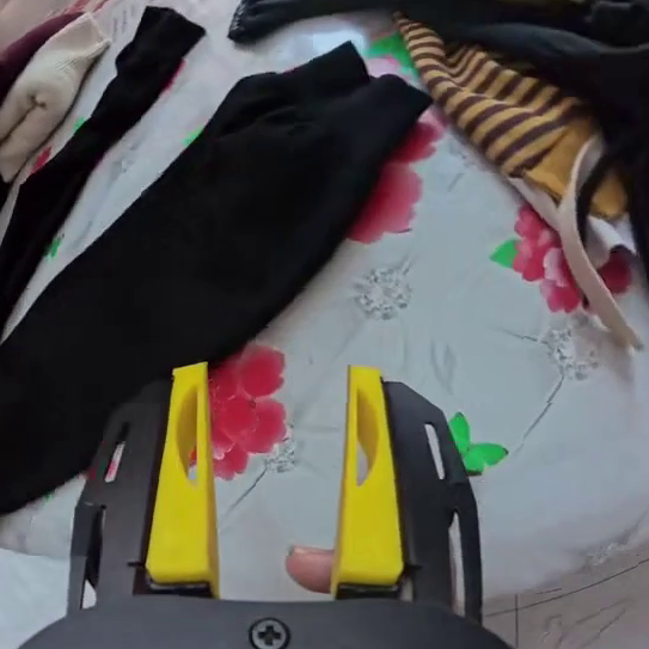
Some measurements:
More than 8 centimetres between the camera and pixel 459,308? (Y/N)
Y.
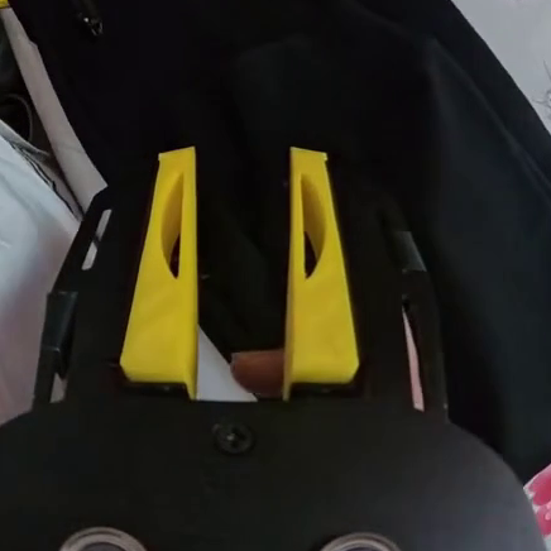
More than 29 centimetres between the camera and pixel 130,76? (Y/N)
N.
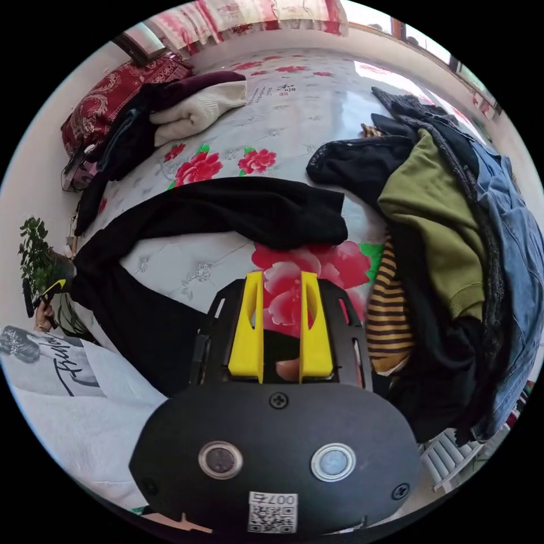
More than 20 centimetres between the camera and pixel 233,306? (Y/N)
N.
